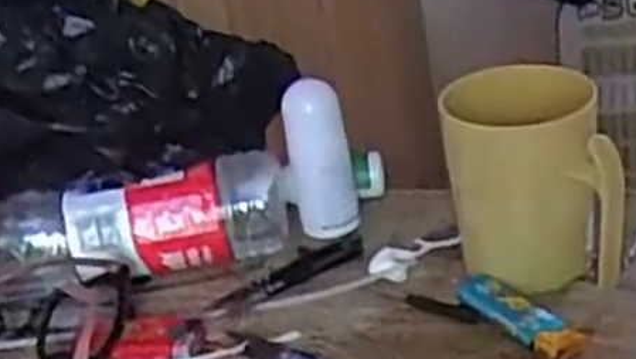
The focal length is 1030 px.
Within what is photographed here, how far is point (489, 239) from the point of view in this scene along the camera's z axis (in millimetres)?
545

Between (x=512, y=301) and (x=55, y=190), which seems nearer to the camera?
(x=512, y=301)

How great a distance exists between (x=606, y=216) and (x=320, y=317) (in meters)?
0.17

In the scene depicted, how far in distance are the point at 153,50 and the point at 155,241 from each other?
109 millimetres

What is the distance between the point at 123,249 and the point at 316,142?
127 millimetres

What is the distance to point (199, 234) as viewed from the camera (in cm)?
61.2

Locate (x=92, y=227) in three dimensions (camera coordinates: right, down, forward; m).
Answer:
(-0.127, 0.028, 0.609)

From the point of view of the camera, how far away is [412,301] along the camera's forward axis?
570 millimetres

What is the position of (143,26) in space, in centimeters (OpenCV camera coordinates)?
(-9.4, -8.3, 58.9)

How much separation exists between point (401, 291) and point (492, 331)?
2.59 inches

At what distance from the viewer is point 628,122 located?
1441 millimetres

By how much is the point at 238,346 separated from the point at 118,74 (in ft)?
0.53

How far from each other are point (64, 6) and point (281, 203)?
0.17 m

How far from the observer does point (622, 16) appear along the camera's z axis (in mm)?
1385

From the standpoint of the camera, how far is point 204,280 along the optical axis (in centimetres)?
62.8

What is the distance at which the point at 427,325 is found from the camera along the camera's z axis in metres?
0.55

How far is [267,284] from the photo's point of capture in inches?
24.04

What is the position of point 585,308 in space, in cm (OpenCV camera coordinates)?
(14.4, 6.9, 53.9)

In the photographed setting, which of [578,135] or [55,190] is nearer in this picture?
[578,135]

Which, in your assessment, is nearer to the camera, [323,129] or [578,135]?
[578,135]

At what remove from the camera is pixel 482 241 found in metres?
0.55
